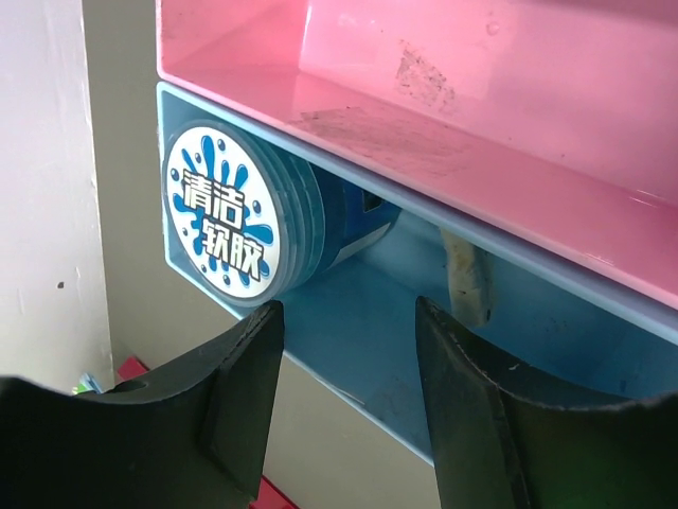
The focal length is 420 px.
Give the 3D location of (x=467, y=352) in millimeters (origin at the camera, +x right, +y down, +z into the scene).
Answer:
(28, 22, 93)

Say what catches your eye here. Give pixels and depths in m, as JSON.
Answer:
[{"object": "pink bin", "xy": [445, 95], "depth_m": 0.154}, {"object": "end light blue bin", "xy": [350, 355], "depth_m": 0.150}, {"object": "round blue tape roll", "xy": [242, 217], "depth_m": 0.131}]

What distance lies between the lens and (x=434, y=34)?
149mm

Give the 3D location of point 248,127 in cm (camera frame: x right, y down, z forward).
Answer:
(-2.8, -3.7, 12.0)

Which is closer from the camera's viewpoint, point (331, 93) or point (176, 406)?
point (176, 406)

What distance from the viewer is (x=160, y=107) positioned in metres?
0.139

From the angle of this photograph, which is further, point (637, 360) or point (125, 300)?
point (125, 300)

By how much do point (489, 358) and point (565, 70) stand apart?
0.099 meters

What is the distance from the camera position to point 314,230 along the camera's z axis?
13.2 centimetres

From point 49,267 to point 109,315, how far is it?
0.276 feet

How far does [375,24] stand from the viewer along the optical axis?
16.1cm

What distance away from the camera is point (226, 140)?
124mm

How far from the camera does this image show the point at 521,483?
62 mm

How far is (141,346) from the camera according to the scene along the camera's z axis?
0.385 m

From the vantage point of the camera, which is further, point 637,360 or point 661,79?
point 637,360

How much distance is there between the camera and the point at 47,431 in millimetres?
40
